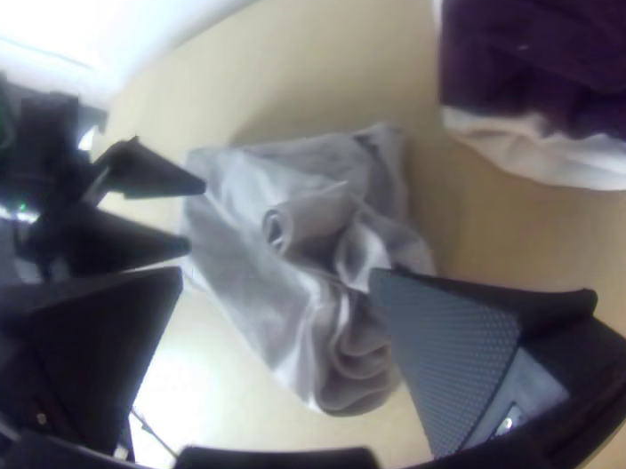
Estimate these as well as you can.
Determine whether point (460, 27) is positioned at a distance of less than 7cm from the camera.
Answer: no
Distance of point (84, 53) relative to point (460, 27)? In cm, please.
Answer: It's about 126.8cm.
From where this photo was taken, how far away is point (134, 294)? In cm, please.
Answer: 7.2cm, roughly.
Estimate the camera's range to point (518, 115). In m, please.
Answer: Close to 0.159m.
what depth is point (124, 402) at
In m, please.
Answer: 0.063m from the camera.
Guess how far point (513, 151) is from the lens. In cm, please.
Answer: It's roughly 17.9cm from the lens.
